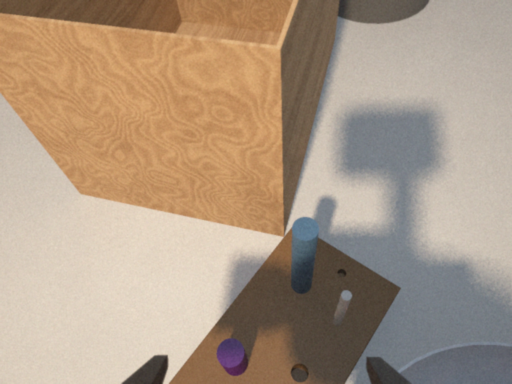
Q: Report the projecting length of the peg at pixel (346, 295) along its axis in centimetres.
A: 4.2
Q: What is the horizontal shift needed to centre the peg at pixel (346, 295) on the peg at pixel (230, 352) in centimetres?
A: 5.7
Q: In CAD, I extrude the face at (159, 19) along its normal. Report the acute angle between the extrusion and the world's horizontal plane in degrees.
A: 0
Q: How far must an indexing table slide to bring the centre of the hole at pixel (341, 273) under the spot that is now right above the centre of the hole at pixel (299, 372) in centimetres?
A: 5.8
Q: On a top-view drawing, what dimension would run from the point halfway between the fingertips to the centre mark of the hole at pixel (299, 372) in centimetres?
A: 1.7
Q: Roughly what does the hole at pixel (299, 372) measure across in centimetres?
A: 0.9
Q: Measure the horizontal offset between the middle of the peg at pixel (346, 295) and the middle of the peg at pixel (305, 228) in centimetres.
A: 2.7
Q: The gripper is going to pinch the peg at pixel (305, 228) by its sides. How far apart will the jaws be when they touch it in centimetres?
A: 1.1
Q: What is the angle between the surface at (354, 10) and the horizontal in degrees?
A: 90
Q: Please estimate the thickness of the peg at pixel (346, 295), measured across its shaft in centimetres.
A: 0.5
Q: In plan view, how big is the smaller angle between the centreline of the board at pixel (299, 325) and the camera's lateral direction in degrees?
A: 53
